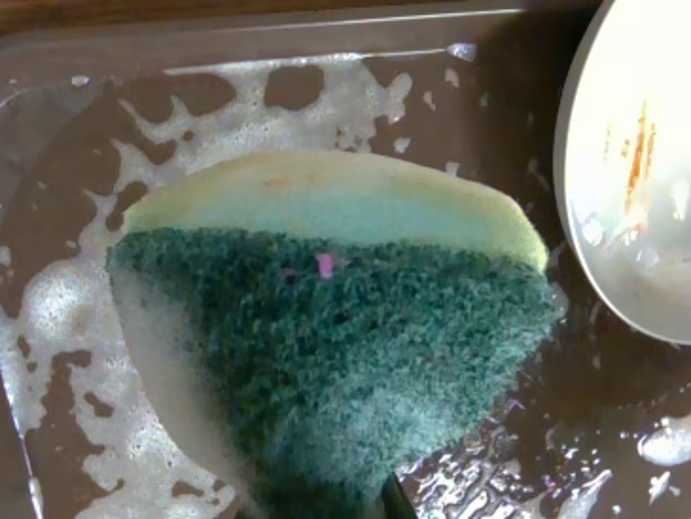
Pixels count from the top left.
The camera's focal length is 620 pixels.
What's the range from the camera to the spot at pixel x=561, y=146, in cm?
22.8 centimeters
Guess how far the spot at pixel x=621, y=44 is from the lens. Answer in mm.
235 millimeters
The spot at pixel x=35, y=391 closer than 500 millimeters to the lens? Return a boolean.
true
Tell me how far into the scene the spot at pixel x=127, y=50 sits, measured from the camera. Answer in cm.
20.2 centimeters
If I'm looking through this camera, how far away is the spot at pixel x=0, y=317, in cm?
21.2 centimeters
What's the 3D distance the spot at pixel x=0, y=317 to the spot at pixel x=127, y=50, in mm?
103 millimeters
